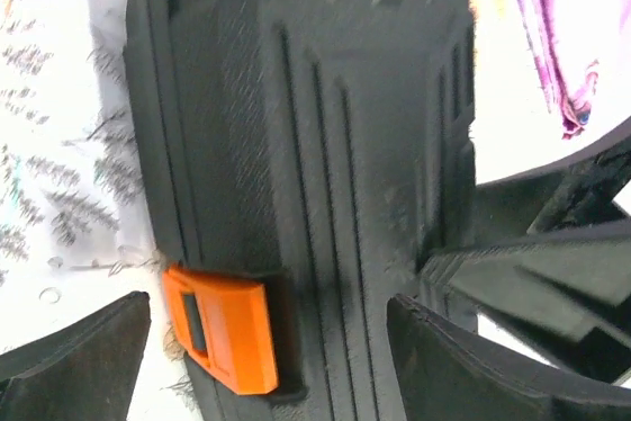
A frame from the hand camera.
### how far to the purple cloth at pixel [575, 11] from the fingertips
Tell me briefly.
Distance from the fingertips to the purple cloth: 42.9 centimetres.

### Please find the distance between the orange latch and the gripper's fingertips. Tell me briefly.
Distance from the fingertips to the orange latch: 1.9 centimetres.

